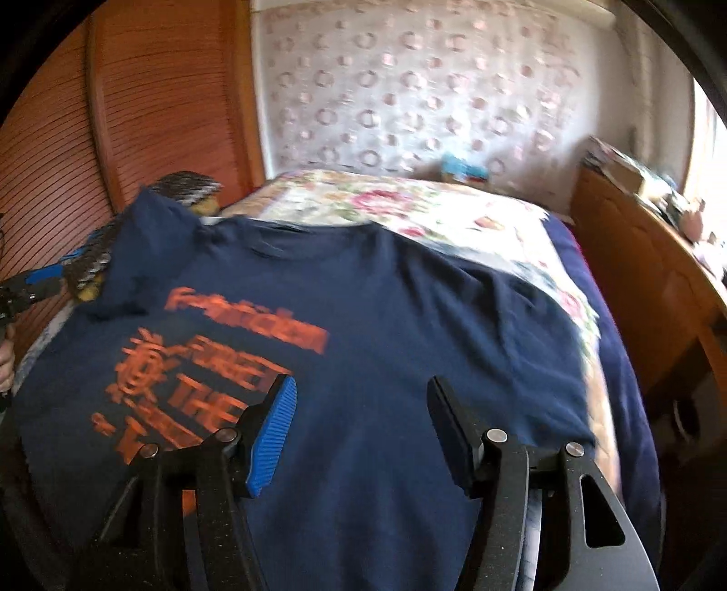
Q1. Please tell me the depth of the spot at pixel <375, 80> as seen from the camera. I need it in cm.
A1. 137.7 cm

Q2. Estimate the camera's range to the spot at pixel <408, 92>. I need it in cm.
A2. 138.8 cm

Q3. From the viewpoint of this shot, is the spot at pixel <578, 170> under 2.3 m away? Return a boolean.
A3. true

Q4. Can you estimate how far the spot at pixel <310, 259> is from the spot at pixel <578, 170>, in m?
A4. 1.979 m

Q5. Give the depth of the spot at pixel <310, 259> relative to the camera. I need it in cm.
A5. 33.2 cm

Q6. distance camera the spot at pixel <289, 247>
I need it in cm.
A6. 35.2 cm

